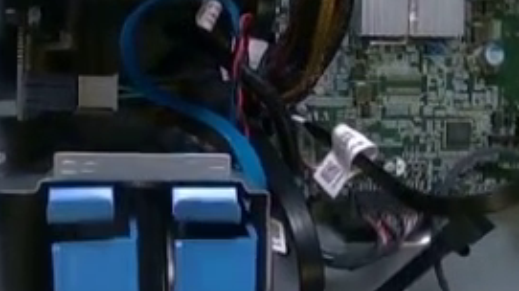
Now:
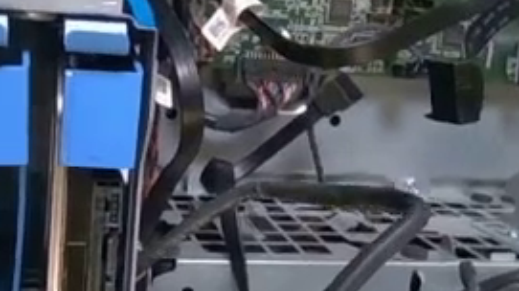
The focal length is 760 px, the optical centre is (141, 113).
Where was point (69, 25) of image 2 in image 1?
[177, 194]
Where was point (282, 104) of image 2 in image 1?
[403, 236]
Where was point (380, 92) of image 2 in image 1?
[512, 220]
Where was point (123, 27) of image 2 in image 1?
[233, 192]
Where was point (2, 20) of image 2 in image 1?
[108, 192]
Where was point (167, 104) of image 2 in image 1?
[281, 249]
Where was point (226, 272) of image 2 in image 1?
out of view
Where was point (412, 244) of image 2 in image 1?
out of view
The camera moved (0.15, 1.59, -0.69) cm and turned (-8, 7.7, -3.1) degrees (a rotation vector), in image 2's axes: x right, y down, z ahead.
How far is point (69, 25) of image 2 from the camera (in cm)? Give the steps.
In image 1: (177, 194)
Lens distortion: small
Corrected for the turn = (177, 194) rotated by (8, -7.7, 3.1) degrees = (73, 87)
Parallax in y = 87 - 25 = 62 px
Pixels from centre = 87 - 113 = -26 px
Depth = (focal length * move down - pixels from centre * move ahead) / parallax = (760 * 1.59 - (-26) * (-0.69)) / 62 = (1208.4 - 17.94) / 62 = 1190.46 / 62 = 19.2 cm
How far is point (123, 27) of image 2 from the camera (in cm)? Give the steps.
In image 1: (233, 192)
Lens distortion: small
Corrected for the turn = (233, 192) rotated by (8, -7.7, 3.1) degrees = (129, 87)
Parallax in y = 87 - 27 = 60 px
Pixels from centre = 87 - 113 = -26 px
Depth = (focal length * move down - pixels from centre * move ahead) / parallax = (760 * 1.59 - (-26) * (-0.69)) / 60 = (1208.4 - 17.94) / 60 = 1190.46 / 60 = 19.8 cm
